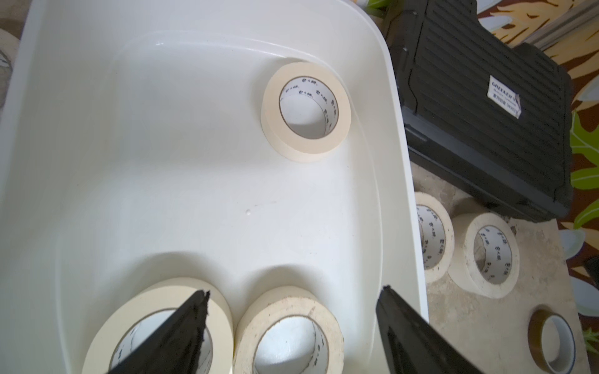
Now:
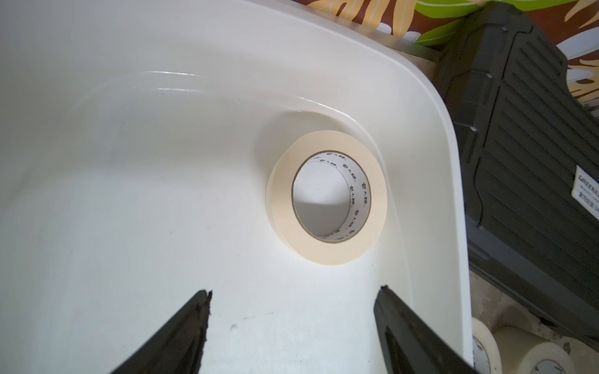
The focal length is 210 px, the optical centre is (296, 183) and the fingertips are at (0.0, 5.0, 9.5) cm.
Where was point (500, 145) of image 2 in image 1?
[427, 60]
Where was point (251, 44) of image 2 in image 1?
out of view
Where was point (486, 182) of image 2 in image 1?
[418, 85]
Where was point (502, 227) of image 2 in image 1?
[433, 115]
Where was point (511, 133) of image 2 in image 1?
[435, 52]
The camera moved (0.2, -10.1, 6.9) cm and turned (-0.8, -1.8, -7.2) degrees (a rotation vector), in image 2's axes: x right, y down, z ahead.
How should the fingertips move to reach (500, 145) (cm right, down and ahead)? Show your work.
Same point in image 1: (427, 60)
Lens distortion: small, but non-square pixels can throw off triangulation
Depth ≈ 20.8 cm
Right of the camera ≈ 20.3 cm
Down from the camera ≈ -3.6 cm
From the fingertips = (right, down, depth) − fingertips = (20.3, -3.6, 20.8) − (0.0, 5.0, 9.5) = (20.3, -8.6, 11.3) cm
If I closed now, would that point be between the fingertips? no
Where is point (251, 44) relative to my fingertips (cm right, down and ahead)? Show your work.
Same point in image 1: out of view, so can't triangulate
Depth ≈ 16.4 cm
Right of the camera ≈ -3.6 cm
Down from the camera ≈ -10.2 cm
From the fingertips = (right, down, depth) − fingertips = (-3.6, -10.2, 16.4) − (0.0, 5.0, 9.5) = (-3.6, -15.2, 6.9) cm
If I closed now, would that point be between the fingertips? no
